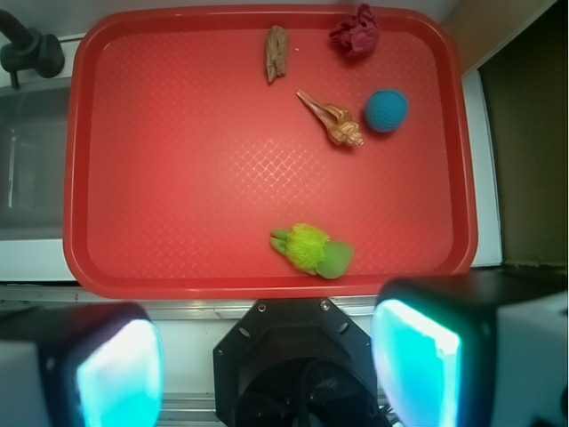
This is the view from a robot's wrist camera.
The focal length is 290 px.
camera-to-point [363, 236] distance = 29 cm.
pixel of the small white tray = Not in frame.
